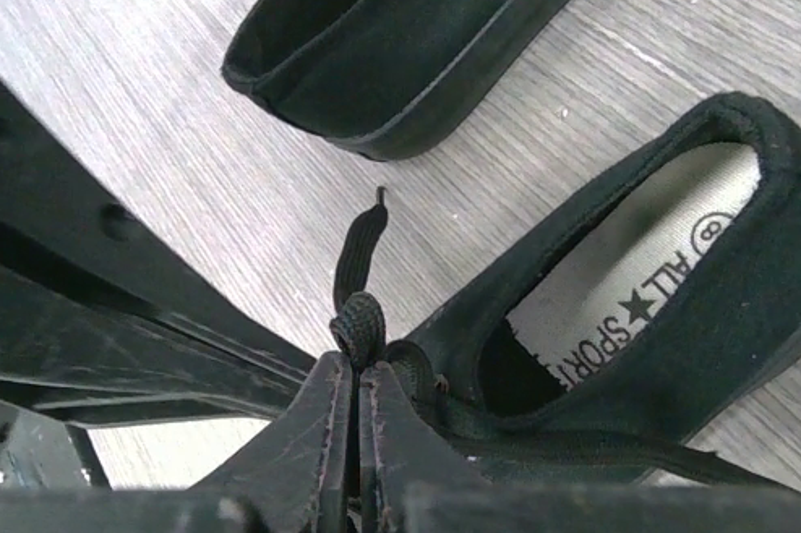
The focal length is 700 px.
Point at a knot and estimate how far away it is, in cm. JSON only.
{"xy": [359, 323], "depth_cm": 13.4}
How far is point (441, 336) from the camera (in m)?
0.19
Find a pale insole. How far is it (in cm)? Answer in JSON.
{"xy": [597, 298], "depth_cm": 20.5}
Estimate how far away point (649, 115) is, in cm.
21.9
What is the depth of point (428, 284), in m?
0.27
